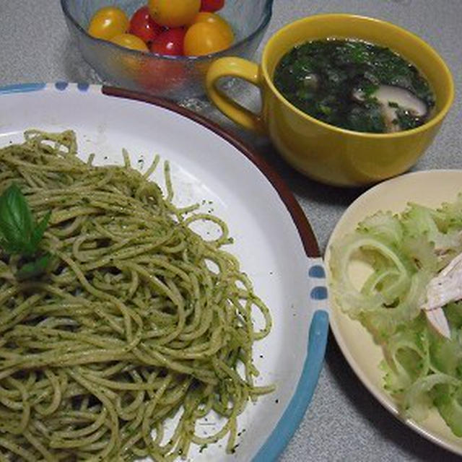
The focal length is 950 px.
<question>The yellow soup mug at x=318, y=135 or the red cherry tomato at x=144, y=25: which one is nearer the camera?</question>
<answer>the yellow soup mug</answer>
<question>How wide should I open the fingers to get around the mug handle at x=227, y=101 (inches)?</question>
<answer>1.2 in</answer>
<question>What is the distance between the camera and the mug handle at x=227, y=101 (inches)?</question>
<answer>22.5 in</answer>
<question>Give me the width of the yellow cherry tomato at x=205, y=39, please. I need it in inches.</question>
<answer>1.1 in</answer>
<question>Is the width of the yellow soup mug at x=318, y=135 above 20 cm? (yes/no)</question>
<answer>no</answer>
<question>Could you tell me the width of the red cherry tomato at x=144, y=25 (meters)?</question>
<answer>0.022 m</answer>
